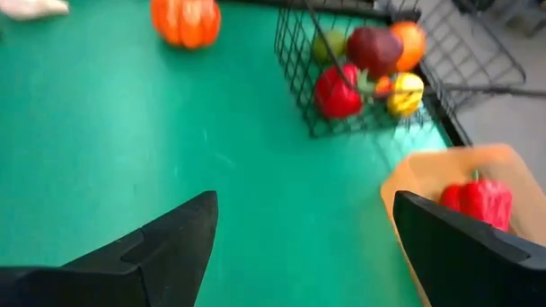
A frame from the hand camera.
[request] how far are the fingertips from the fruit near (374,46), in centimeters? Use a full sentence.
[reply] Distance from the claw tips to the fruit near (374,46) is estimated at 34.0 cm.
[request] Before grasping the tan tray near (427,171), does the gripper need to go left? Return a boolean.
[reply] false
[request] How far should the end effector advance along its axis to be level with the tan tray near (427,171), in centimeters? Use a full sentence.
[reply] Looking down the gripper's axis, the fingertips are behind the tan tray near (427,171) by 24.3 cm.
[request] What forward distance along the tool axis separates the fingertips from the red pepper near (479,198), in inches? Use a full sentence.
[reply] The remaining forward travel before the fingers are even with the red pepper near (479,198) is 7.6 in.
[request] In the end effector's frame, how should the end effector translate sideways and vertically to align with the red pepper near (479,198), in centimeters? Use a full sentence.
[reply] It's 20.7 cm right and 10.3 cm down in the gripper's frame.
